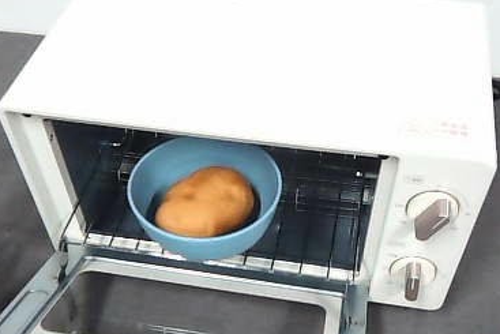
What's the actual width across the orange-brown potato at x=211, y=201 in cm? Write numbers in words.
seven centimetres
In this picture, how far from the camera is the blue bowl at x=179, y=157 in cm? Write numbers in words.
fifty centimetres
